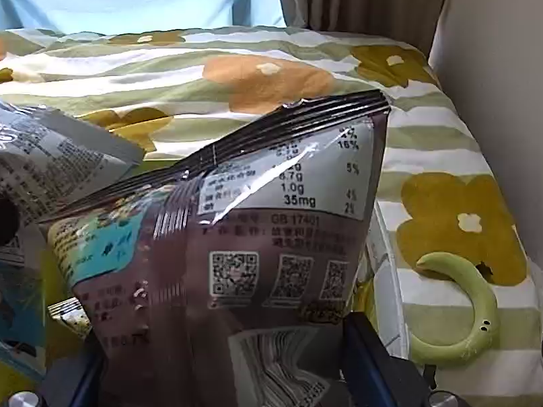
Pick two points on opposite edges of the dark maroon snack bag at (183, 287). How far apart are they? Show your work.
Real size: about 6.8 cm
Edge pixels: (70, 285), (350, 292)
Apparent size = sqrt((350 - 70)^2 + (292 - 285)^2) = 280 px
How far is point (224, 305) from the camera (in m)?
0.086
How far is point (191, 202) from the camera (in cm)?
9.6
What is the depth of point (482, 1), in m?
0.793
